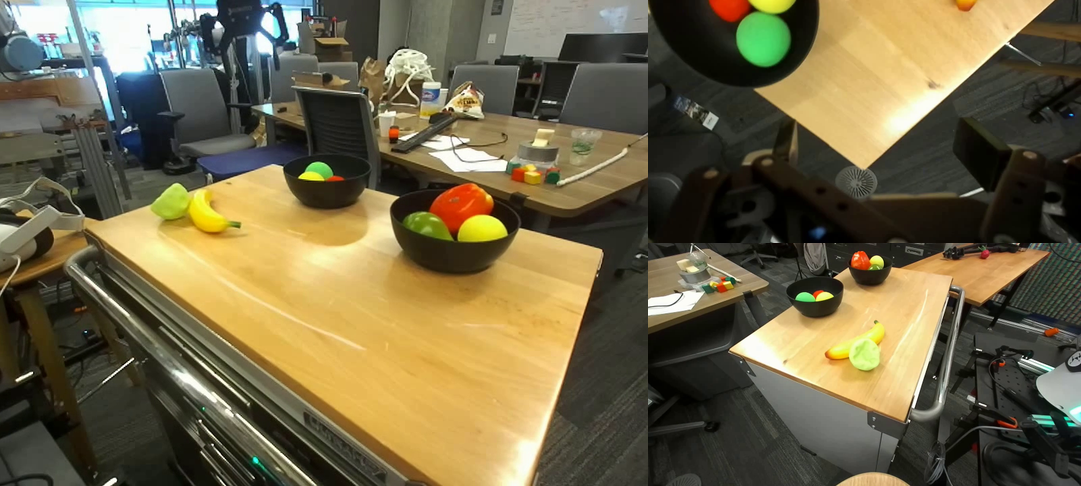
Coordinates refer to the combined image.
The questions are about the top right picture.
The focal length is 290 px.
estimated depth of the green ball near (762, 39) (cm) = 30.9
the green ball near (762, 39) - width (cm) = 6.0
